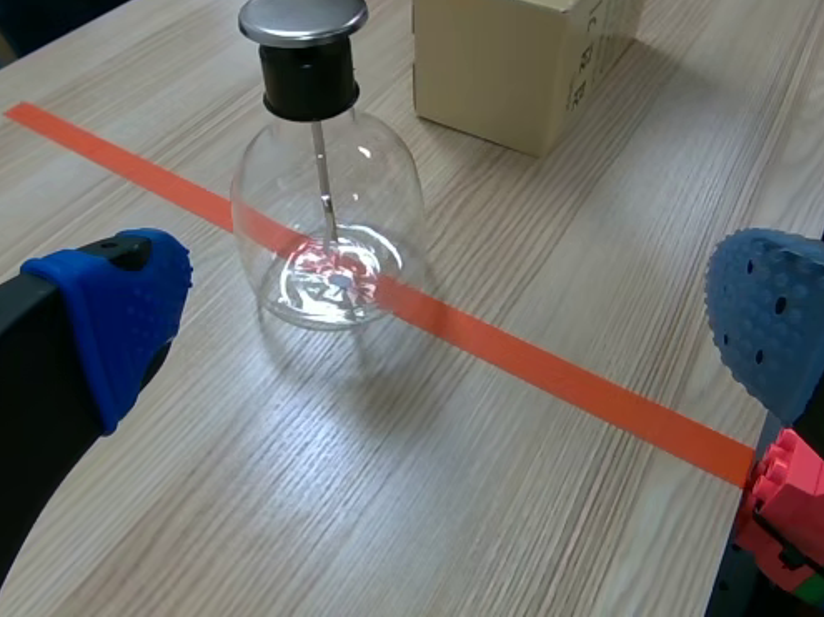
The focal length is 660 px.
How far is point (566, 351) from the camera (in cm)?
31.5
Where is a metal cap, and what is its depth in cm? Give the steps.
Position in the image: (313, 14)
Edge pixels: (240, 15), (367, 15)
Size in pixels = 367 - 240 = 127 px
Actual size ≈ 4.8 cm
Distance = focal length * actual size / size in pixels = 660 * 4.8 / 127 = 24.9 cm
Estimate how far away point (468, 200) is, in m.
0.394
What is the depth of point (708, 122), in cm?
43.3
